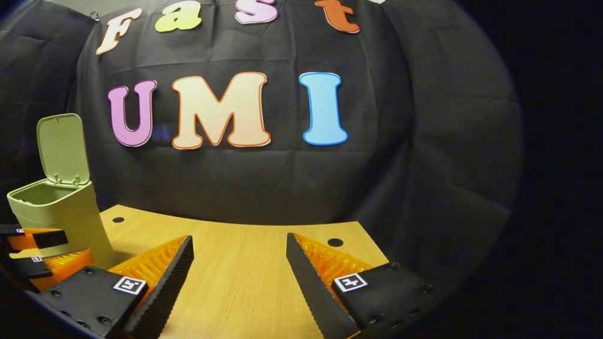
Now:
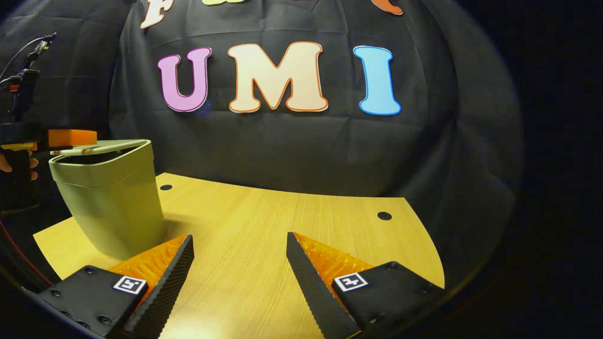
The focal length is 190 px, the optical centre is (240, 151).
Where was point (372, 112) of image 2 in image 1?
[317, 143]
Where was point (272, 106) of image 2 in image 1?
[214, 142]
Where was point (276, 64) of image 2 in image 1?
[218, 98]
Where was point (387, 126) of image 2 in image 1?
[332, 155]
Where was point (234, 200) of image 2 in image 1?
[181, 235]
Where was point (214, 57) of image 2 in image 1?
[160, 90]
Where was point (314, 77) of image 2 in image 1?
[256, 110]
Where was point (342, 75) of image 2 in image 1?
[286, 106]
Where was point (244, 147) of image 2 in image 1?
[188, 182]
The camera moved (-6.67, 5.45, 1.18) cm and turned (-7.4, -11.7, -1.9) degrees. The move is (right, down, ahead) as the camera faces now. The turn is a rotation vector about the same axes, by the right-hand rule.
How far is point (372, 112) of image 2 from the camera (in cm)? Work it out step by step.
Match in image 1: (317, 143)
Lens distortion: too large to triangulate
Depth ≈ 51.9 cm
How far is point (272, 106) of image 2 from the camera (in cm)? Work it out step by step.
Match in image 1: (214, 142)
Lens distortion: too large to triangulate
Depth ≈ 64.4 cm
